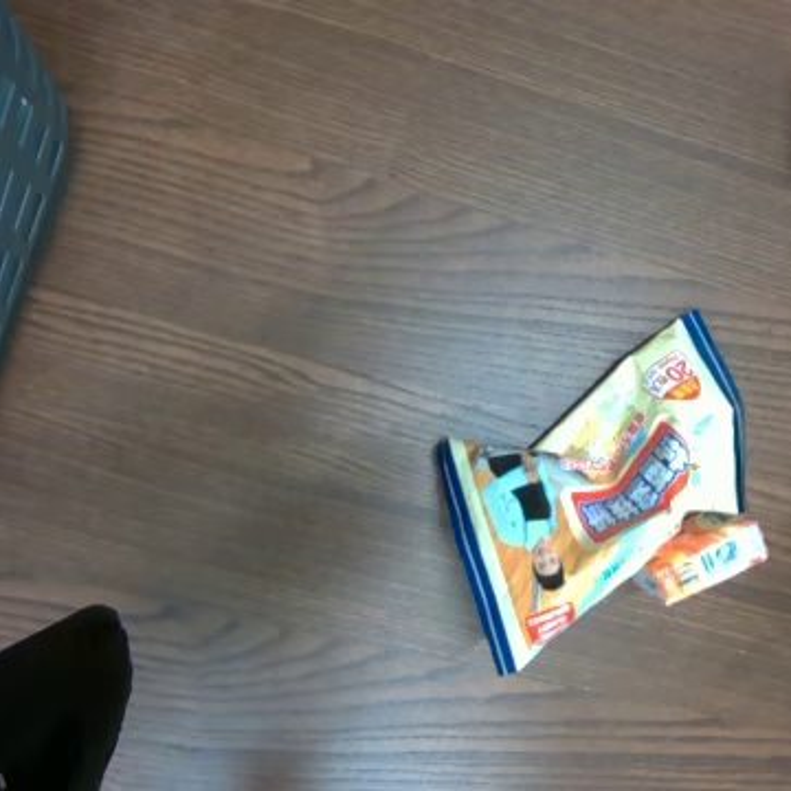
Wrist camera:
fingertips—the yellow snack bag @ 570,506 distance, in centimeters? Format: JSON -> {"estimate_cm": 32.9}
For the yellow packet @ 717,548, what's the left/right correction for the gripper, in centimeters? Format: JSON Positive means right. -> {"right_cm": 13.4}
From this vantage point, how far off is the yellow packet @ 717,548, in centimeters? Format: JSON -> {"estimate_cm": 42.7}
